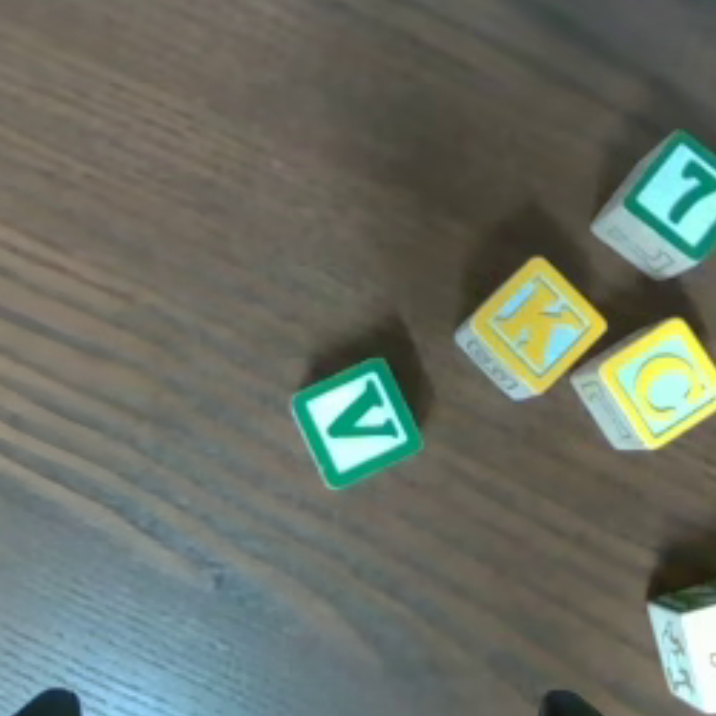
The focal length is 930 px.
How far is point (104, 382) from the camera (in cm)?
30.0
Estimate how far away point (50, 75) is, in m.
0.30
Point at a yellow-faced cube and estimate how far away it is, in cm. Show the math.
Pixel: (531, 330)
Endpoints: (488, 373), (571, 290)
Span in the image = √((571 − 488)² + (373 − 290)²) = 117 px
Physical span ≈ 3.4 cm
Depth = focal length × physical span ÷ span in the image = 930 × 3.4 ÷ 117 = 27.0 cm
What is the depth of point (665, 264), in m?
0.29
